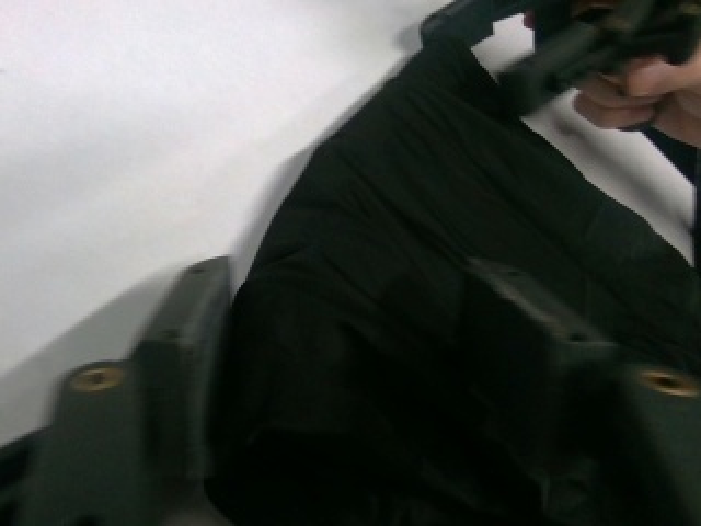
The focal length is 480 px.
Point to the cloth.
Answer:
(456, 288)

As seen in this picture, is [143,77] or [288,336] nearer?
[288,336]

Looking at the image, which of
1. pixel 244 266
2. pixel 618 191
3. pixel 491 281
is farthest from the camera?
pixel 618 191

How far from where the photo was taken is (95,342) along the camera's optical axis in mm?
90

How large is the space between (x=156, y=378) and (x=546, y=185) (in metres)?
0.199

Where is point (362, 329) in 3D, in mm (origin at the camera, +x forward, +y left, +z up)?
(97, -2, -14)

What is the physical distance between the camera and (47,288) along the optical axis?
3.53 inches

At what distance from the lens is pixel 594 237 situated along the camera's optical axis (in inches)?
8.81

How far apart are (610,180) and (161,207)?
287mm

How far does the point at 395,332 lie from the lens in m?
0.102

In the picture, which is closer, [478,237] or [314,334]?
[314,334]

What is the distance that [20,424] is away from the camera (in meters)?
0.076

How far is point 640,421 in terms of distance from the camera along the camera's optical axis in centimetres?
5.9

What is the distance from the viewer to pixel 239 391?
8.1 cm

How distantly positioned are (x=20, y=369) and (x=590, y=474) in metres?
0.095

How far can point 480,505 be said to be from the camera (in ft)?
0.297

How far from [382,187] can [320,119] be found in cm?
3.8

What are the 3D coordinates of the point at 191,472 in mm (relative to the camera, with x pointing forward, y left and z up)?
(66, 23, -30)
